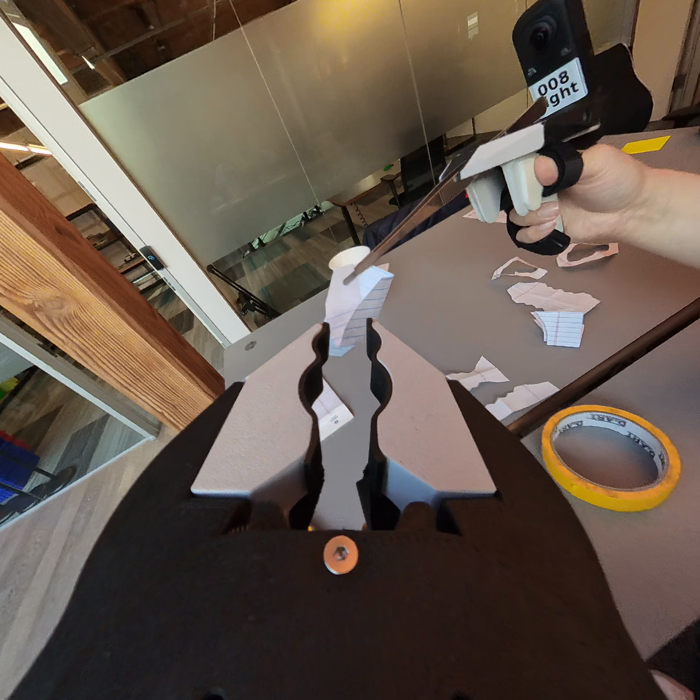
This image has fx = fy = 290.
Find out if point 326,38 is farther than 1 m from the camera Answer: Yes.
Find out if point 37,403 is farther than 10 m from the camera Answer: No.
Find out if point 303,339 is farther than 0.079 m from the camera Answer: Yes.
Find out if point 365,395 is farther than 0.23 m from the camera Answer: Yes.
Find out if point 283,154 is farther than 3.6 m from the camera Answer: No.
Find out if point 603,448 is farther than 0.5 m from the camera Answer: No.
